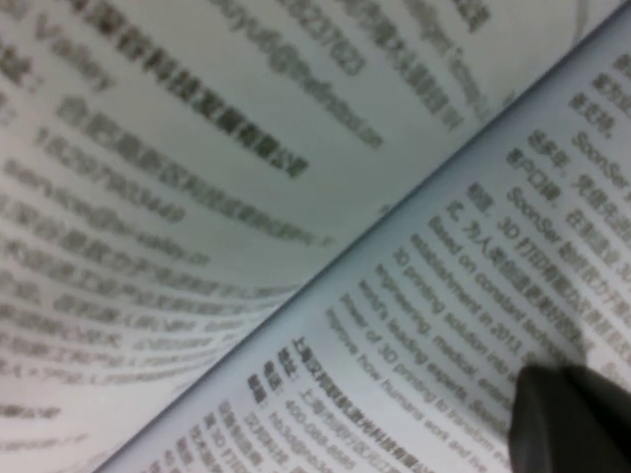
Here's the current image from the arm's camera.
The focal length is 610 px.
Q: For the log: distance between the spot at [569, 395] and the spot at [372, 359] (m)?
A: 0.04 metres
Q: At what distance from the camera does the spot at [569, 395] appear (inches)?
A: 4 inches
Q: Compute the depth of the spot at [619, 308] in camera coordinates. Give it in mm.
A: 115 millimetres
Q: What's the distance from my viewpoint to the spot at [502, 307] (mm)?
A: 120 millimetres
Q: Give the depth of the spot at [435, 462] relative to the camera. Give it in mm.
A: 119 millimetres
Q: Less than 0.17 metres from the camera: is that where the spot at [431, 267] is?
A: yes
